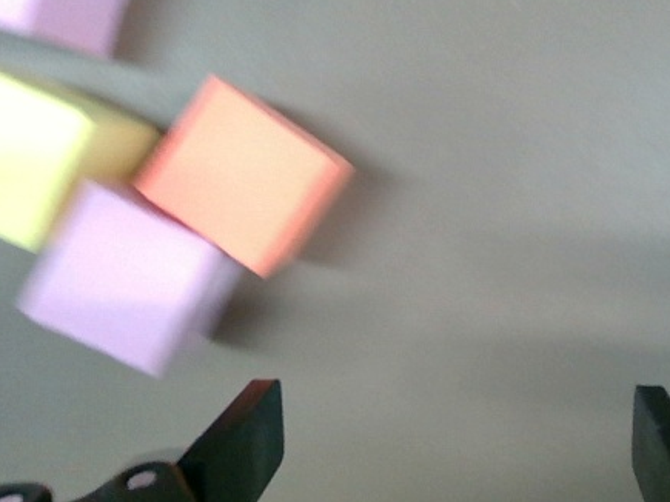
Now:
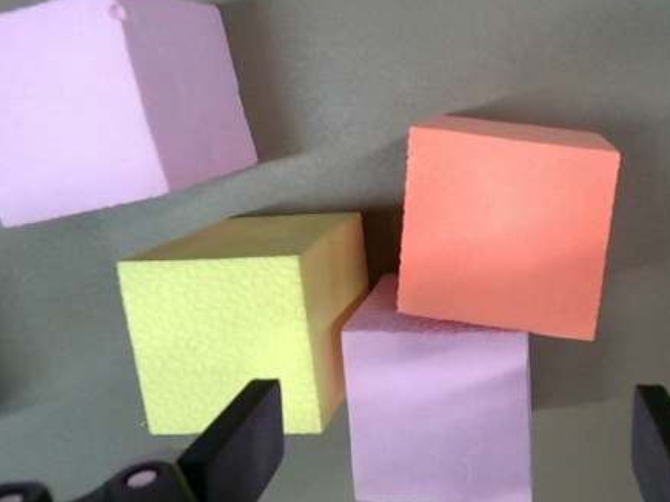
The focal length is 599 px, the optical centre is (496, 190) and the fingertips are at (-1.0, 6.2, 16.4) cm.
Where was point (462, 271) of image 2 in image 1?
[192, 181]
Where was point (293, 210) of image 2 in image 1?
[111, 103]
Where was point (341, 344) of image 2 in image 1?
[81, 188]
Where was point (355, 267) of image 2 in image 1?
[128, 157]
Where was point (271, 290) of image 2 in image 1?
[60, 132]
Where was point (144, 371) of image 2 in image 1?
out of view
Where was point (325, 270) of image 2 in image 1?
[106, 143]
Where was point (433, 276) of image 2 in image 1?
[171, 174]
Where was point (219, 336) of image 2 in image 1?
out of view
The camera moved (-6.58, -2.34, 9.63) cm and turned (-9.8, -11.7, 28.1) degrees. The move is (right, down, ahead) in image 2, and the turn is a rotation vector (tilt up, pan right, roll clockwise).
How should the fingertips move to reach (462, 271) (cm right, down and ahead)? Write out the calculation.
In image 1: (192, 181)
Lens distortion: small
Without the rotation = (192, 181) rotated by (9.8, 11.7, -28.1) degrees = (334, 192)
Shift in x = 334 − 462 = -128 px
Pixels from centre = 334 − 496 = -162 px
Depth = (focal length × move right − pixels from centre × move ahead) / shift = (599 × (-6.58) − (-162) × 9.63) / (-128) = (-3941.42 − (-1560.06)) / (-128) = -2381.36 / (-128) = 18.6 cm
Right of the camera = (x − centre x) × depth / focal length = (462 − 496) × 18.6 / 599 = -1.1 cm
Down from the camera = (y − centre y) × depth / focal length = (271 − 190) × 18.6 / 599 = 2.5 cm
Offset = (right, down, depth) − fingertips = (-1.1, 2.5, 18.6) − (-1.0, 6.2, 16.4) = (-0.1, -3.7, 2.2) cm
Would the fingertips close on that exact spot? no
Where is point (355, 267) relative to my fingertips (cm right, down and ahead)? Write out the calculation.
In image 1: (128, 157)
Lens distortion: small
Without the rotation = (128, 157) rotated by (9.8, 11.7, -28.1) degrees = (277, 199)
Shift in x = 277 − 355 = -78 px
Pixels from centre = 277 − 496 = -219 px
Depth = (focal length × move right − pixels from centre × move ahead) / shift = (599 × (-6.58) − (-219) × 9.63) / (-78) = (-3941.42 − (-2108.97)) / (-78) = -1832.45 / (-78) = 23.5 cm
Right of the camera = (x − centre x) × depth / focal length = (355 − 496) × 23.5 / 599 = -5.5 cm
Down from the camera = (y − centre y) × depth / focal length = (267 − 190) × 23.5 / 599 = 3.0 cm
Offset = (right, down, depth) − fingertips = (-5.5, 3.0, 23.5) − (-1.0, 6.2, 16.4) = (-4.5, -3.2, 7.1) cm
Would the fingertips close on that exact spot? no
